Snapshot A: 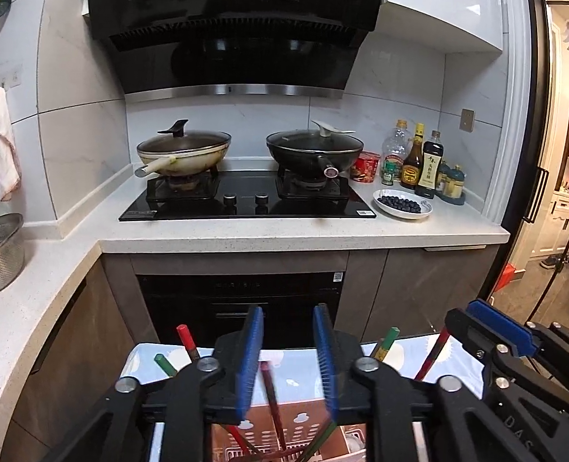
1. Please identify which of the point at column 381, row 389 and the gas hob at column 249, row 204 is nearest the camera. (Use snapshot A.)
the point at column 381, row 389
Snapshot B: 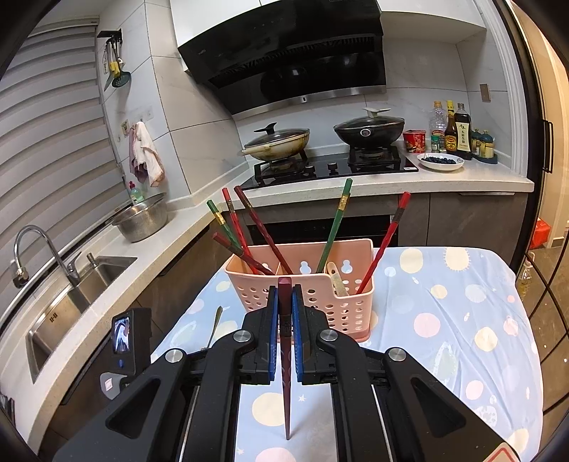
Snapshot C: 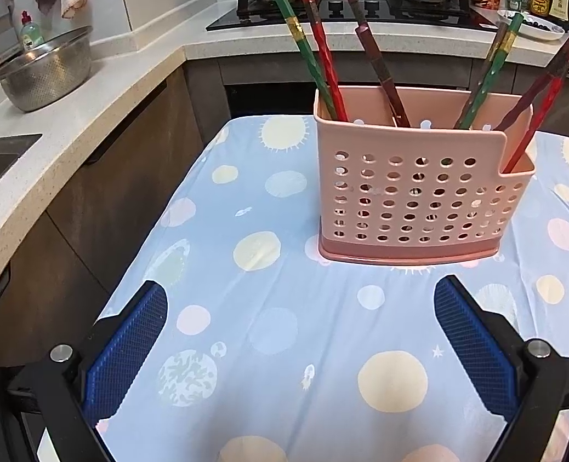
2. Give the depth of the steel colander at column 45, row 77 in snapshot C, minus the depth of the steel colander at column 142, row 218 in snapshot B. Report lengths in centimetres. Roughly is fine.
-19 cm
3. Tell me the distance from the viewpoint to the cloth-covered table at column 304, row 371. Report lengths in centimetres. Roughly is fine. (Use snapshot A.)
38 cm
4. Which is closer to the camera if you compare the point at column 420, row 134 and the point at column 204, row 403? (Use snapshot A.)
the point at column 204, row 403
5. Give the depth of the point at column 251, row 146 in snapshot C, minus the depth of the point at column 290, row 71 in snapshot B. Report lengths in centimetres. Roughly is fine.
-42 cm
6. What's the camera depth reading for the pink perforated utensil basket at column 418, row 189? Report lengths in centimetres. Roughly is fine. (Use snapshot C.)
24 cm
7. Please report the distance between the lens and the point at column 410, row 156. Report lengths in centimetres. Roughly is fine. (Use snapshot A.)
102 cm
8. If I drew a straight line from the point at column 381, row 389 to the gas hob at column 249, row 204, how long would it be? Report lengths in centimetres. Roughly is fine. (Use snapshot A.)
76 cm
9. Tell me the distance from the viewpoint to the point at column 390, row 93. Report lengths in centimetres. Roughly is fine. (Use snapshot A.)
107 cm
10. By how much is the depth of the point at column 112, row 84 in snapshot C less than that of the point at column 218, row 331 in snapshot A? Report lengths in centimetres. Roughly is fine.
26 cm
